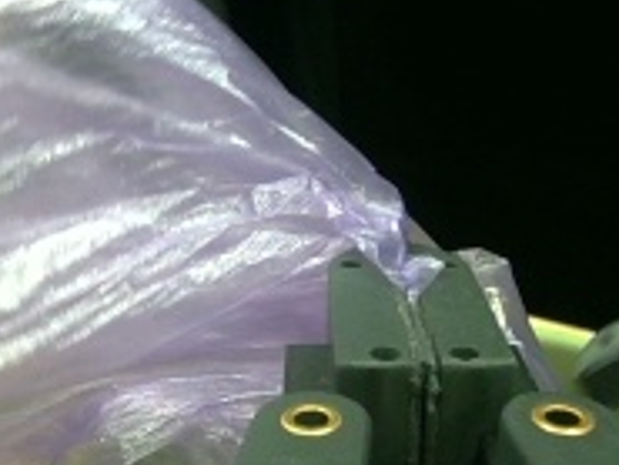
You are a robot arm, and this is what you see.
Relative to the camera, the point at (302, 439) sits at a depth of 71 millimetres.
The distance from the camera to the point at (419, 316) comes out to 97 millimetres.
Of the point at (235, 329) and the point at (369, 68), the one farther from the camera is the point at (369, 68).
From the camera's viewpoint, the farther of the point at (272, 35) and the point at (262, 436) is the point at (272, 35).
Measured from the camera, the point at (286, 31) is 1322 millimetres away.
